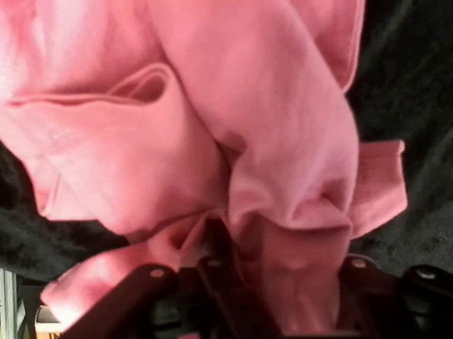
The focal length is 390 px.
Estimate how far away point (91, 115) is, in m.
0.13
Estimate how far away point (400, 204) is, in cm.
15.9
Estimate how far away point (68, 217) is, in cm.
16.1
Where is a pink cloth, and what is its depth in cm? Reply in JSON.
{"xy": [162, 103], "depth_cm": 12.1}
